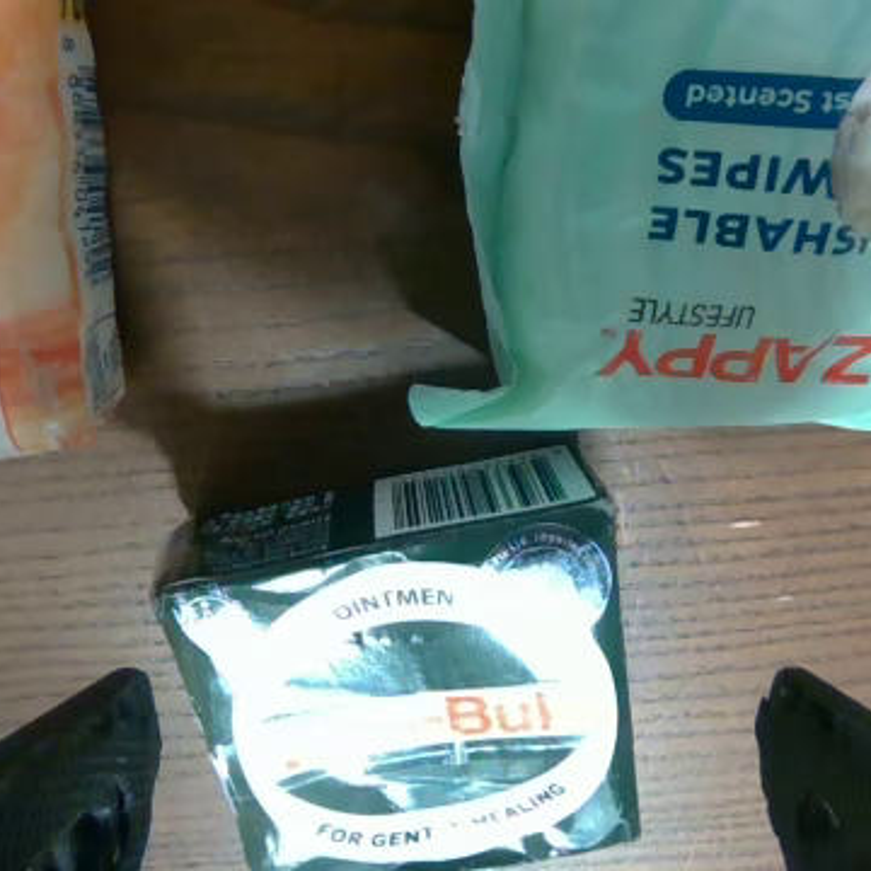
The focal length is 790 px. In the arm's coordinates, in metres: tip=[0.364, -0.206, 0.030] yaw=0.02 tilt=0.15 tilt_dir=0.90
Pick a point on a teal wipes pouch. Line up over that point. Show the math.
Teal wipes pouch: pixel (695, 303)
Going straight down, the gripper lands at: (435, 651)
Error right in the picture ≈ 0.028 m
Error up in the picture ≈ 0.049 m
Picture right, in the arm's axes = (cos(yaw), sin(yaw)) = (cos(0.02), sin(0.02)) = (1.000, 0.020)
Picture up, in the arm's axes = (-sin(yaw), cos(yaw)) = (-0.020, 1.000)
Move = error right × picture right + error up × picture up = 0.028 × (1.000, 0.020) + 0.049 × (-0.020, 1.000) = (0.027, 0.050) m
Goal = tip + move = (0.364, -0.206) + (0.027, 0.050) = (0.391, -0.156) m
Distance to move = √(0.027² + 0.050²) = 0.057 m
Lined up already (within 0.02 m)? 0.057 ≥ 0.02, so no
